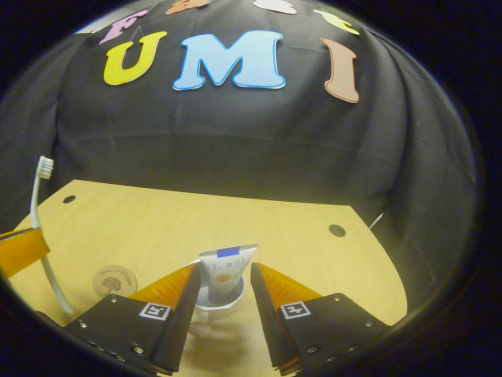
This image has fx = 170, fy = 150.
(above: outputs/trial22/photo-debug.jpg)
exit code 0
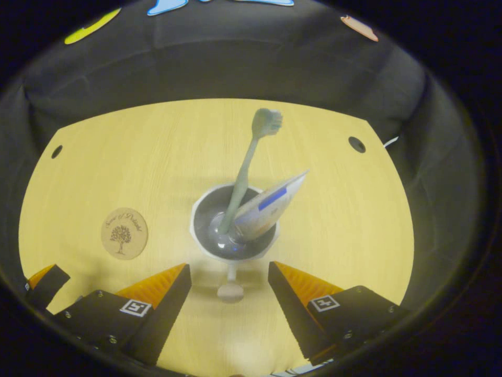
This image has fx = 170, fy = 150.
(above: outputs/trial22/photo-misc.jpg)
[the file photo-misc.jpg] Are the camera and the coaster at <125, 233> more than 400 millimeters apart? No.
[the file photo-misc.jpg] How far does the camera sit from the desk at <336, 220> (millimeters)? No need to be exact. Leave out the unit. 253
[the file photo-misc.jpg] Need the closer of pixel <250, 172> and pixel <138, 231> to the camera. pixel <138, 231>
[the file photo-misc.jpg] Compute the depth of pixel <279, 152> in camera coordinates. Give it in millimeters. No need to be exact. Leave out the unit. 304
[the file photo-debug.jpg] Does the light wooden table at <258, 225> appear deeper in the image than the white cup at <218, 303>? Yes.
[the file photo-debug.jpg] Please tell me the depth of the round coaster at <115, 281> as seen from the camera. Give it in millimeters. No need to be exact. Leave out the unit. 168
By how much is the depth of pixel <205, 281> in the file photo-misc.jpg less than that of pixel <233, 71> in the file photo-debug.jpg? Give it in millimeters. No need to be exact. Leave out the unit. 222
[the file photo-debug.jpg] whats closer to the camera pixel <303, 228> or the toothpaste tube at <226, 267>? toothpaste tube at <226, 267>
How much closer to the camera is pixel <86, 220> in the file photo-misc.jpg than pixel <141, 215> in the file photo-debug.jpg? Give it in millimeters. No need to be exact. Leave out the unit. 167
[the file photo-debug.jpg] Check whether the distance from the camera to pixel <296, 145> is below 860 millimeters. Yes.
